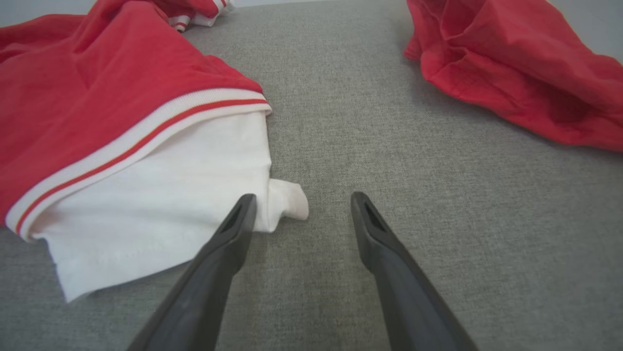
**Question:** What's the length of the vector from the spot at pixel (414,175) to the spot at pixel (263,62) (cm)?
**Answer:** 15.0 centimeters

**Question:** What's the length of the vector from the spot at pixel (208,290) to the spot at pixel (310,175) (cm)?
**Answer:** 7.8 centimeters

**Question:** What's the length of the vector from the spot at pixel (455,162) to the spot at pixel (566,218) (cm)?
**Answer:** 5.7 centimeters

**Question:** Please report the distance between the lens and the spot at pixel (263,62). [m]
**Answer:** 0.193 meters

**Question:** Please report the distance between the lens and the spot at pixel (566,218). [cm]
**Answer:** 11.0 centimeters

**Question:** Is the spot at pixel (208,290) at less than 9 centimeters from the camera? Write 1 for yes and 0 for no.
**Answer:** 1

